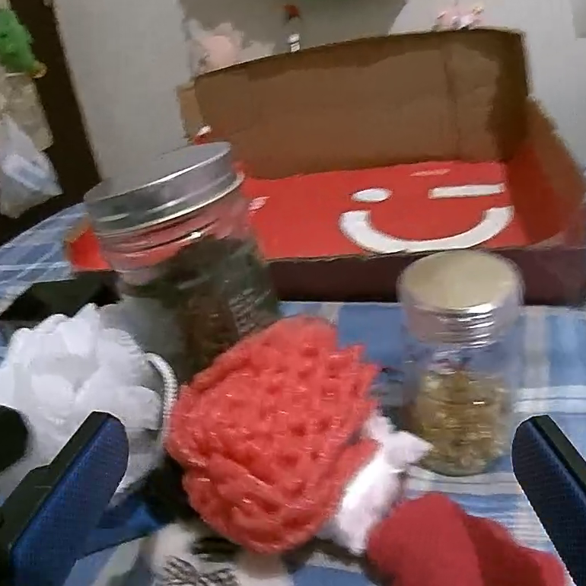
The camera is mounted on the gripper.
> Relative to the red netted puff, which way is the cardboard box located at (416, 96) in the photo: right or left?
right
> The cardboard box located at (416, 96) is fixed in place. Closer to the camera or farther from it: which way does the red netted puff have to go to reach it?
farther
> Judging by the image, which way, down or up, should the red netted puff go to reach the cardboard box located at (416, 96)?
up
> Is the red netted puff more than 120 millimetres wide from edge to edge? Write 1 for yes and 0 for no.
0
